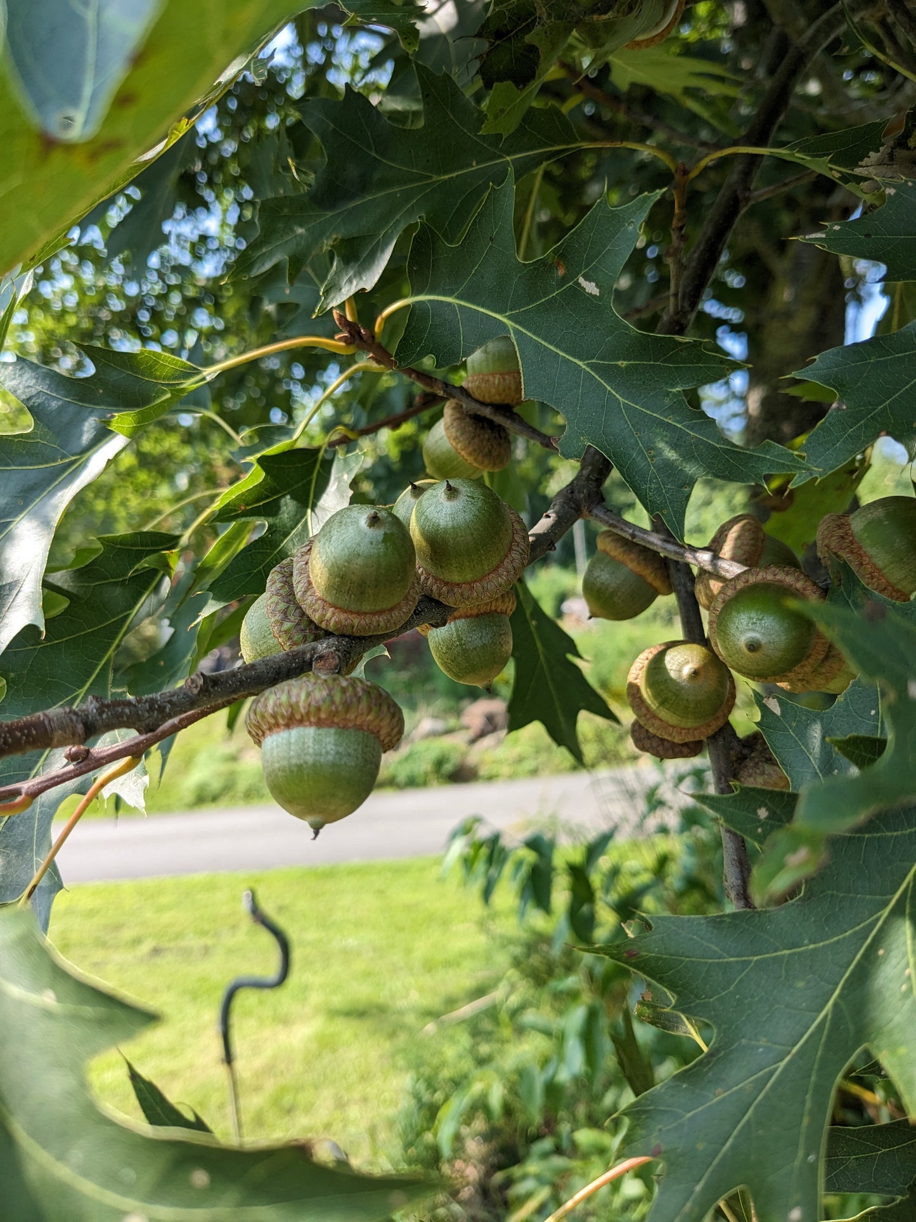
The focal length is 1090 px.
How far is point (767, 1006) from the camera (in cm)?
14.6
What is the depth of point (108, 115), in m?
0.109
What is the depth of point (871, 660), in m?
0.122
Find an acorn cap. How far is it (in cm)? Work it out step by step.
Position in the image: (326, 708)
Edge pixels: (250, 706), (402, 713)
Apparent size = √((402 - 250)² + (713 - 706)²) = 152 px
Physical size ≈ 2.2 cm
Distance = focal length · physical size / apparent size = 1090 · 2.2 / 152 = 15.8 cm
